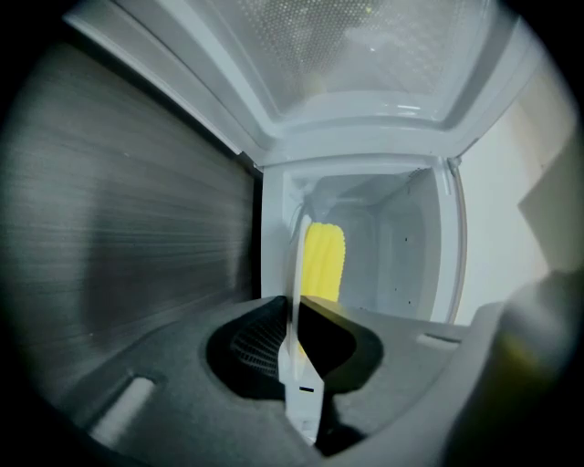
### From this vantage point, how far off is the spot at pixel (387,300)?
0.265 meters.

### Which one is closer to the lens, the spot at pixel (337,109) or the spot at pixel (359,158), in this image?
The spot at pixel (337,109).

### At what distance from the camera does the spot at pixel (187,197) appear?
0.087 meters.

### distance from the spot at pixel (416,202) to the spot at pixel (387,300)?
0.236 meters.

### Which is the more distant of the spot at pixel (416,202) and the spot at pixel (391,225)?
The spot at pixel (391,225).

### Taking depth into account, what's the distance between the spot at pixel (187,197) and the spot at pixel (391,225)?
0.355 meters.

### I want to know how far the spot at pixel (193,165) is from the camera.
0.089 meters.

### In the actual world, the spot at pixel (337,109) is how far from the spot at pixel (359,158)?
0.061 meters.

